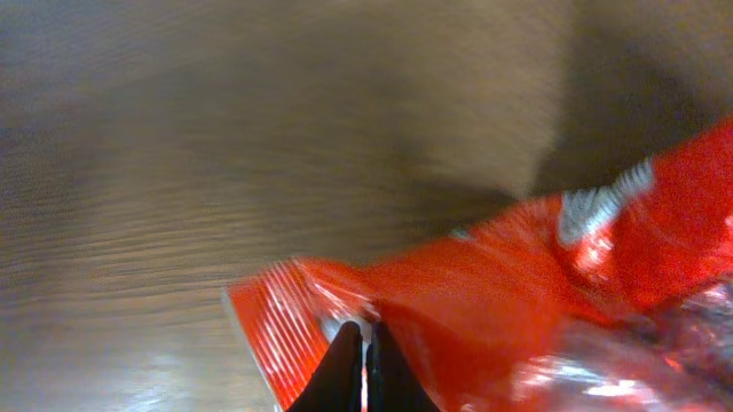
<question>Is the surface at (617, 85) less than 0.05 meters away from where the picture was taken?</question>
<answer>No.</answer>
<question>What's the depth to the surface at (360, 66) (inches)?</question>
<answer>5.2 inches.</answer>
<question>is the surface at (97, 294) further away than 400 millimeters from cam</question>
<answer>No.</answer>
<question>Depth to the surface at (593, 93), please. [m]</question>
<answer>0.112 meters.</answer>
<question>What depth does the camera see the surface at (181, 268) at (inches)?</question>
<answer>6.4 inches.</answer>
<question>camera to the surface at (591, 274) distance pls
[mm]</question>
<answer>129 millimeters.</answer>
